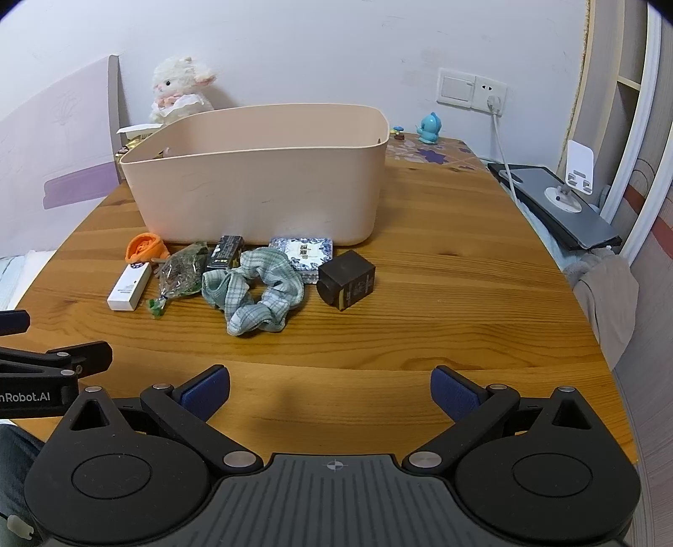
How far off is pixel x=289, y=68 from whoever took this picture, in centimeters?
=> Approximately 55.5 centimeters.
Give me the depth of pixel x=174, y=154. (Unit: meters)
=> The depth is 0.376 meters.
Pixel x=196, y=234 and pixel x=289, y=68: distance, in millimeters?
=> Close to 496 millimeters.
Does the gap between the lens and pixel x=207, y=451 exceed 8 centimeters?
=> No
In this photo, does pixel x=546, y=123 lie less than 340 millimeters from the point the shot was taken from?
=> No
